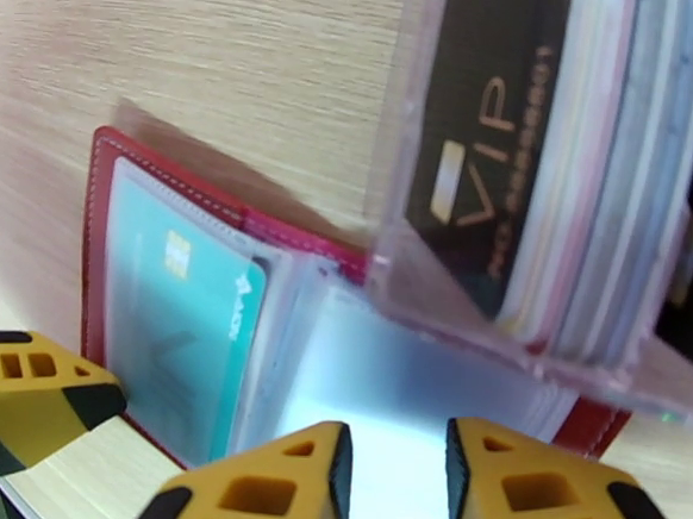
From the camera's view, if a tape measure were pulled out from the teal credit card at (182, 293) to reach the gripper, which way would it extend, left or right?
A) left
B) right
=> B
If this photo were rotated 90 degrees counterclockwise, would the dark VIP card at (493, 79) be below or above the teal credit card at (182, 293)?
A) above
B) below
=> A
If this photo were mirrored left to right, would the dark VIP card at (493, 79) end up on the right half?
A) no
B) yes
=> A
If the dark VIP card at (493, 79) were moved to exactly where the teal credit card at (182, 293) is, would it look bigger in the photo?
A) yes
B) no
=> B
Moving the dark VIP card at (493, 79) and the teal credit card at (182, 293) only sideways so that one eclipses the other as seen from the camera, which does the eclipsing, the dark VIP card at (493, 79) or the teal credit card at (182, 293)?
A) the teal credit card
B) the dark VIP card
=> B
